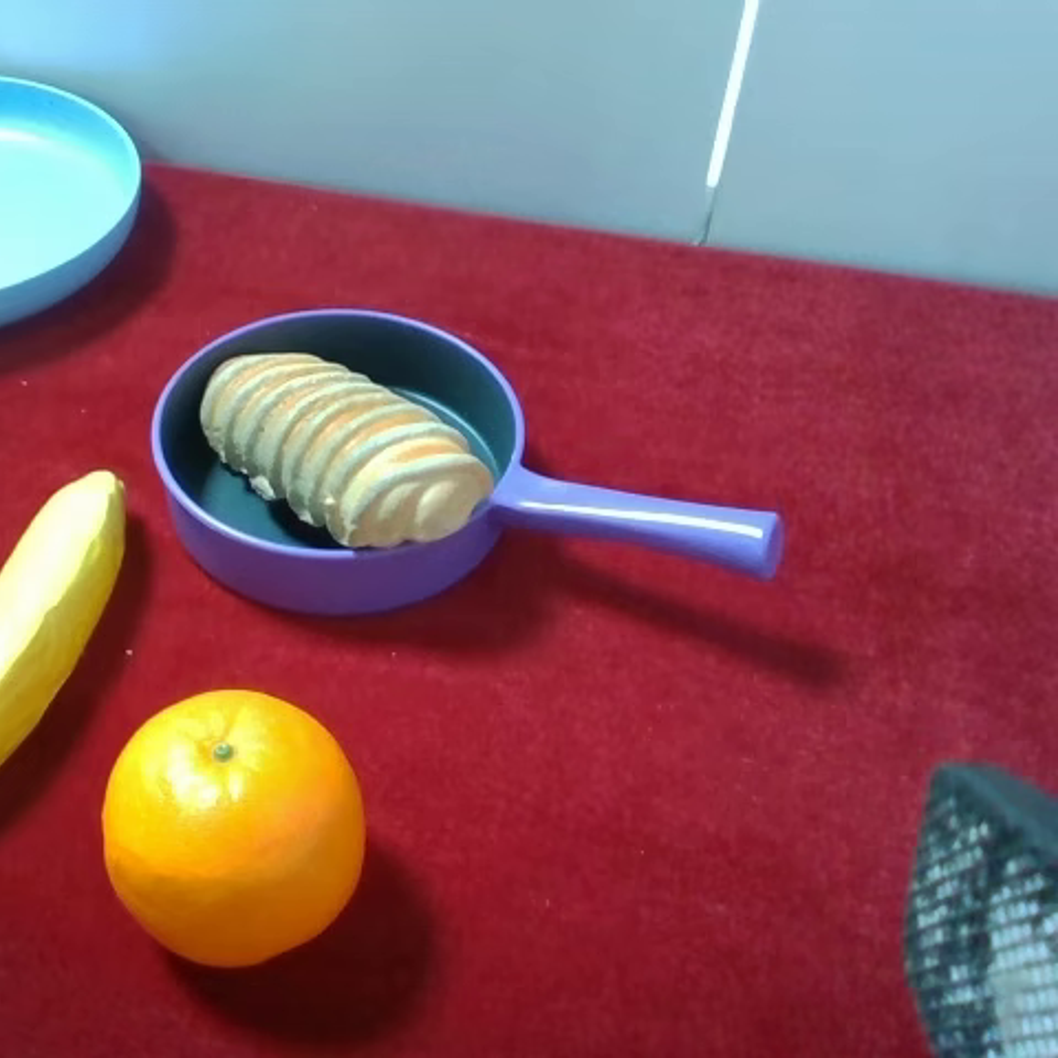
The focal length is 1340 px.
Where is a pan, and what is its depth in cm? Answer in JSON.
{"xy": [243, 538], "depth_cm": 47.6}
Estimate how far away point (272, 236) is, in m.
0.670
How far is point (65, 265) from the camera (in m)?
0.598
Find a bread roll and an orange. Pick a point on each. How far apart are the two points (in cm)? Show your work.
Bread roll: pixel (364, 463), depth ≈ 46.6 cm
Orange: pixel (232, 803), depth ≈ 36.3 cm
Offset in the image plane ≈ 10.4 cm
Depth offset = 46.6 - 36.3 = 10.3 cm
Total distance = √(offset in the image plane² + depth offset²) = √(10.4² + 10.3²) = 14.6 cm
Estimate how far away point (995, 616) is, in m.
0.502
